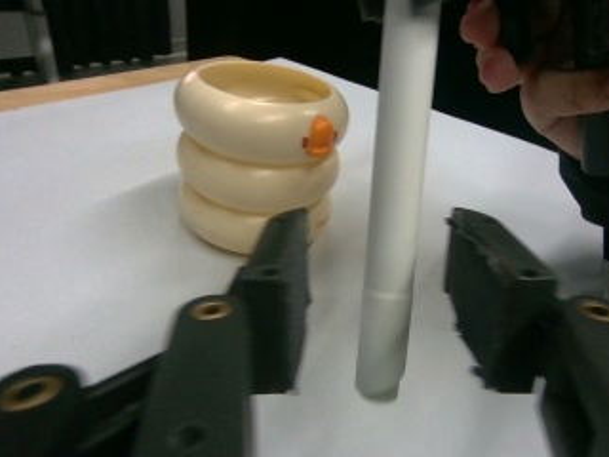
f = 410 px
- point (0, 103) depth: 44.9 centimetres
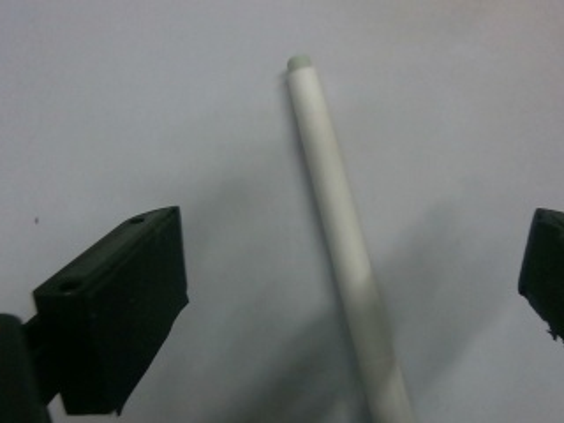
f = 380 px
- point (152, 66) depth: 16.9 centimetres
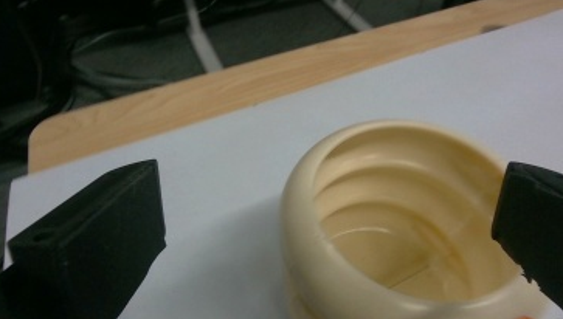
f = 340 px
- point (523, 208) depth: 7.1 centimetres
